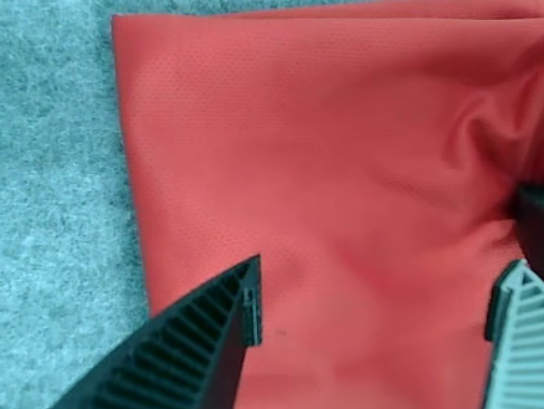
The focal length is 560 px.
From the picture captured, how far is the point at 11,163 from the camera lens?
0.168 m

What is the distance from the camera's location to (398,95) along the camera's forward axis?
158 mm

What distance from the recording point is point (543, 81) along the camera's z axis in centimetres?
15.6

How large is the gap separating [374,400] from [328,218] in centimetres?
6.0

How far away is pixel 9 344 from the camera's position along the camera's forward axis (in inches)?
6.91

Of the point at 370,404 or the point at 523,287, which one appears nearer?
the point at 523,287

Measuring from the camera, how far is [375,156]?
0.164 metres

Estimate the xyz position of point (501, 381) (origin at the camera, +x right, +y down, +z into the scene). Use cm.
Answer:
(3.5, 2.7, 8.7)

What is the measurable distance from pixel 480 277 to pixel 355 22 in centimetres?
8.7

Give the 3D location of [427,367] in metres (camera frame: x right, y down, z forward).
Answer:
(0.049, 0.051, 0.180)

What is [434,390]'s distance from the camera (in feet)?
0.594

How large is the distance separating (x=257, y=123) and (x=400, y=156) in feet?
0.143

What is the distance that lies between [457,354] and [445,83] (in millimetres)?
86

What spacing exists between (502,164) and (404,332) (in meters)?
0.060

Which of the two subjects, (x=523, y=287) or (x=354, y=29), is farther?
(x=354, y=29)

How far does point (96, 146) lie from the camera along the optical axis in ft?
0.555

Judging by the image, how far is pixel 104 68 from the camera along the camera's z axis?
166mm

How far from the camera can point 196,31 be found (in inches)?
5.92

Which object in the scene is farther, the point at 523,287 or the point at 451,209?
the point at 451,209

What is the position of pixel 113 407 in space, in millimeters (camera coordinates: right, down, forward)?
(-23, 29, 84)

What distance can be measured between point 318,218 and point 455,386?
0.072 m
